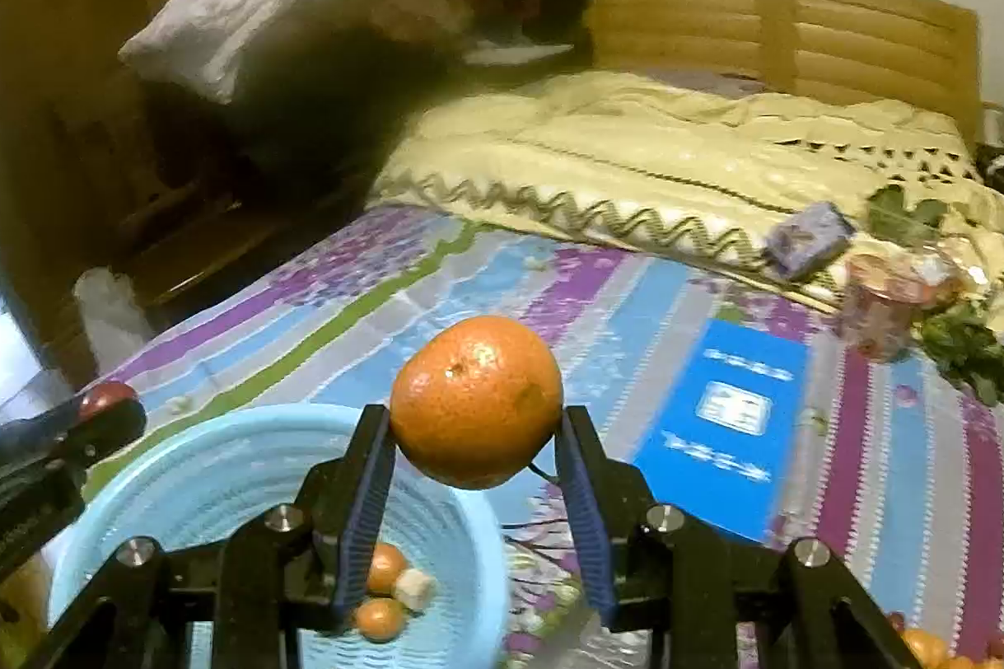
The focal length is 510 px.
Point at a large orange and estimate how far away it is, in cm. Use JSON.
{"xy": [477, 400], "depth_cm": 10.6}
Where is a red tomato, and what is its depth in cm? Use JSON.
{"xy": [106, 393], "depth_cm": 17.7}
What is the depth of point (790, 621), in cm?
5.5
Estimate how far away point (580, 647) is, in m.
0.233
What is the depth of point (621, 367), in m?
0.574
